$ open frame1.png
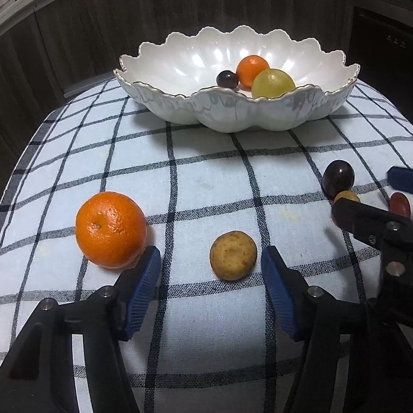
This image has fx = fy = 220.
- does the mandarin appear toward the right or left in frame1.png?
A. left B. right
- A. left
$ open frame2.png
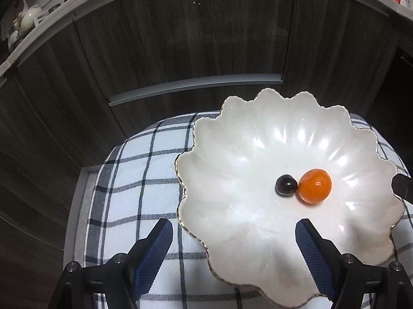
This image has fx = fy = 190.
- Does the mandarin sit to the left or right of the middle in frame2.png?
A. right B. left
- A. right
